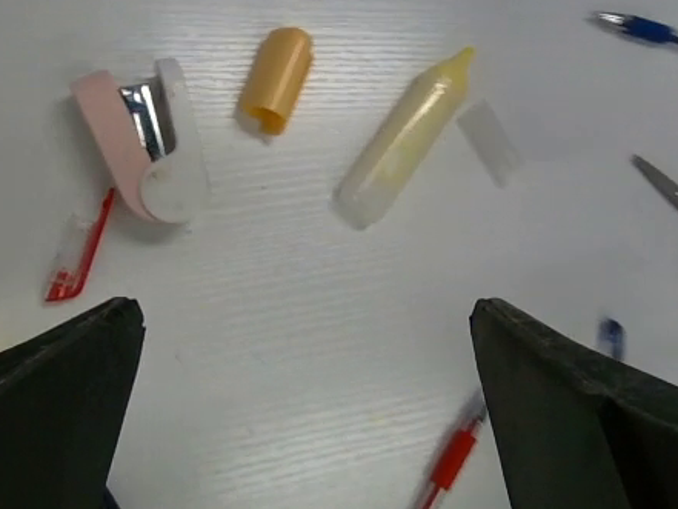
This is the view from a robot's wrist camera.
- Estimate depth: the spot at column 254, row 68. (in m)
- Approx. 0.258 metres
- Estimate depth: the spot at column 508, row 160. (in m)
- Approx. 0.313 metres
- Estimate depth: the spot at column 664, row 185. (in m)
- Approx. 0.353 metres
